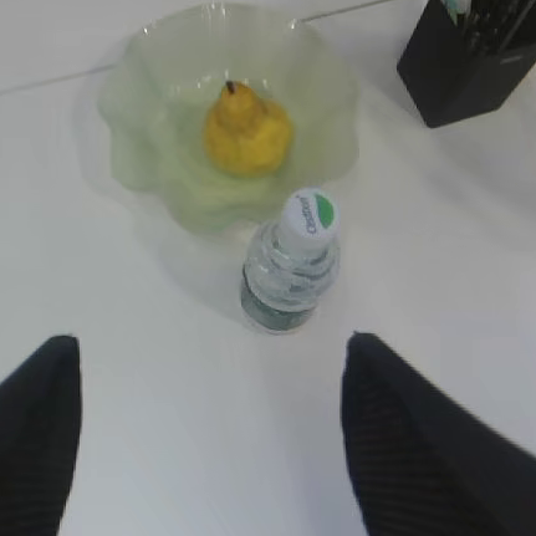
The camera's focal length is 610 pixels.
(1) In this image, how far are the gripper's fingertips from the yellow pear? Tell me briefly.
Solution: 15.1 inches in a straight line.
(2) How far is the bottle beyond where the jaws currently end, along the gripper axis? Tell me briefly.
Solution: I'd say 9.0 inches.
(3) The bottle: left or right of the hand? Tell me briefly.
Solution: Right for the bottle.
